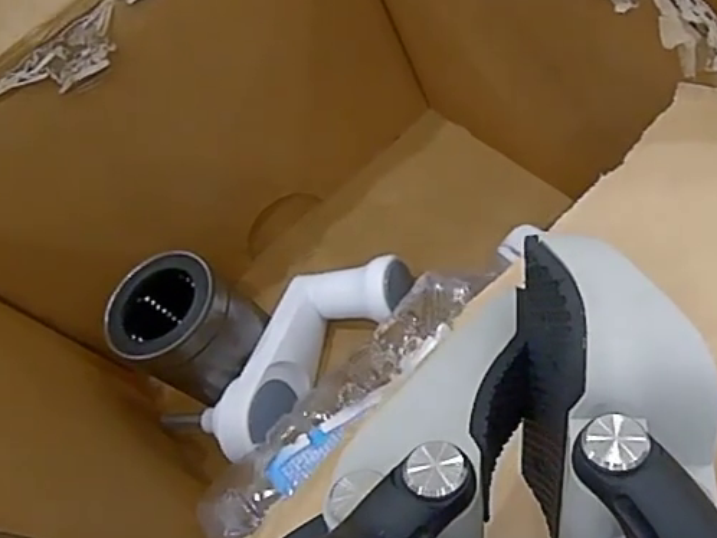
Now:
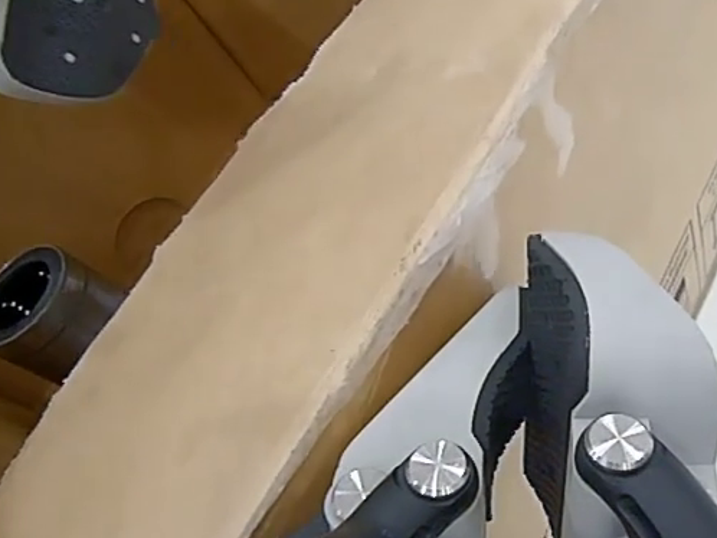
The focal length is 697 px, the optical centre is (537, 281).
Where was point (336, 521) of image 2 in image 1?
on the gripper
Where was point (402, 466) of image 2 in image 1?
on the gripper
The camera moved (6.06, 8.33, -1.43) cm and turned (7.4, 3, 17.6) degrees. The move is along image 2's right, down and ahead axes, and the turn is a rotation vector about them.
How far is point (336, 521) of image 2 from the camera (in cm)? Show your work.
In image 1: it moves with the camera, so can't triangulate
Depth by eye ≈ 8.3 cm
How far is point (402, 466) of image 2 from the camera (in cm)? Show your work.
In image 1: it moves with the camera, so can't triangulate
Depth by eye ≈ 8.7 cm
